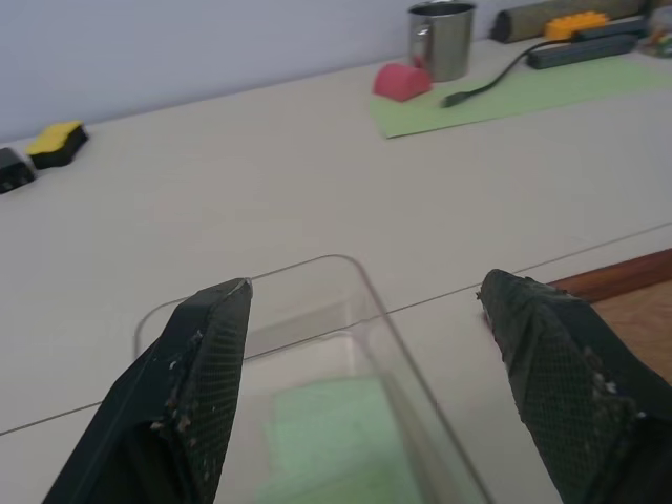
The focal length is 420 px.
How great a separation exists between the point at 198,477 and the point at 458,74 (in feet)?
1.719

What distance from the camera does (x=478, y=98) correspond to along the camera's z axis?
45.0cm

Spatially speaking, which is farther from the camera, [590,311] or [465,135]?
[465,135]

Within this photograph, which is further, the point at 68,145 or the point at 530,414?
the point at 68,145

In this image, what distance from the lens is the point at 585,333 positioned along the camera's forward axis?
6.7 centimetres

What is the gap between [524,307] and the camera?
0.082 meters

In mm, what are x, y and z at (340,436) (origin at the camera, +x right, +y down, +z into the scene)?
(2, 75, 170)

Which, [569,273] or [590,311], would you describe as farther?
[569,273]

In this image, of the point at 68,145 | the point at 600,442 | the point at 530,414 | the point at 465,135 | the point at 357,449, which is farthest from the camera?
the point at 68,145

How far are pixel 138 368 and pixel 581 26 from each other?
67.2cm

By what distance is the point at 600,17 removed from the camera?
21.85 inches

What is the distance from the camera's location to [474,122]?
1.324 feet

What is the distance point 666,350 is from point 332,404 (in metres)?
0.158

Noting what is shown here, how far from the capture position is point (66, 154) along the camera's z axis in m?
0.428

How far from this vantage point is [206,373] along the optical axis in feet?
0.225

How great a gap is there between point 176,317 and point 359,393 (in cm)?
12.9

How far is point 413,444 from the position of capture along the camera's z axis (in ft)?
0.544

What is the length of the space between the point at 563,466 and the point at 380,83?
46.2 cm

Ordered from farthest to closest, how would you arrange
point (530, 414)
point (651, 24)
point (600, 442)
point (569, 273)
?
point (651, 24) → point (569, 273) → point (530, 414) → point (600, 442)

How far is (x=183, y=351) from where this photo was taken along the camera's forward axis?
6.5 cm

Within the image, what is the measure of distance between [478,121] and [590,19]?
0.312 m

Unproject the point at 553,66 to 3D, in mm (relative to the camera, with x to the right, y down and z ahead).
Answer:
(267, -229, 501)

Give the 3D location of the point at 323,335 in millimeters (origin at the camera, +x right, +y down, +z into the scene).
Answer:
(-6, 42, 214)
